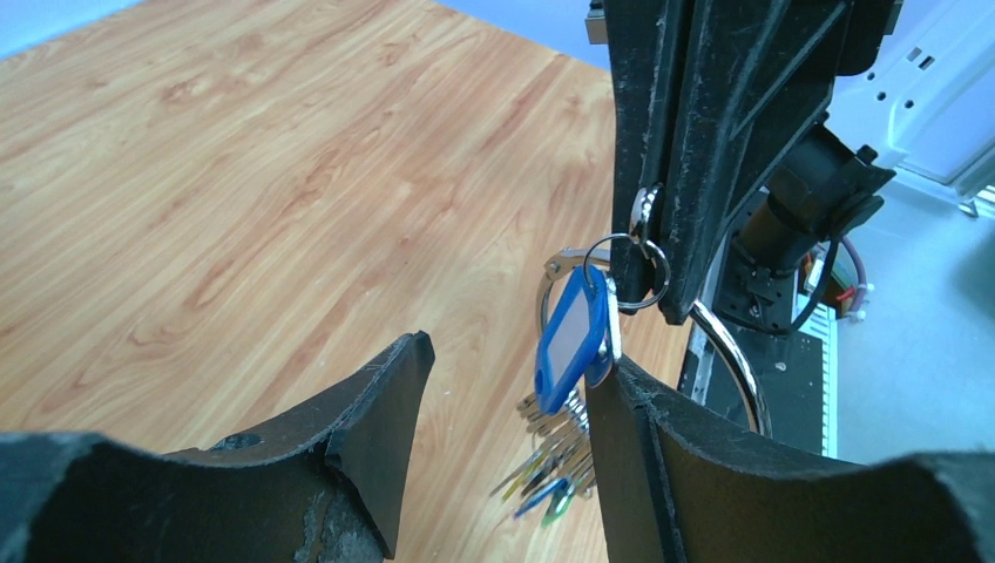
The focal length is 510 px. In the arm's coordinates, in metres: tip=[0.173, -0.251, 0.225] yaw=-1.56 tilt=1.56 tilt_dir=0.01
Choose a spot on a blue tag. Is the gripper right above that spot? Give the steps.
Blue tag: pixel (572, 339)
Going straight down, the gripper lands at: (454, 527)
Offset right in the image ≈ 0.011 m
Offset up in the image ≈ -0.018 m, after correcting for the viewing angle (in raw pixels, the point is above the landing spot)
Image right, in the arm's axes = (cos(yaw), sin(yaw)) = (cos(-1.56), sin(-1.56)) = (0.011, -1.000)
Image up, in the arm's axes = (-sin(yaw), cos(yaw)) = (1.000, 0.011)
Move = offset right * image right + offset up * image up = 0.011 * (0.011, -1.000) + (-0.018) * (1.000, 0.011) = (-0.018, -0.011) m
Target = tip + move = (0.173, -0.251) + (-0.018, -0.011) = (0.155, -0.262) m
Length of the move = sqrt((-0.018)^2 + (-0.011)^2) = 0.021 m
Lined up (within 0.02 m)? 0.021 >= 0.02, so no
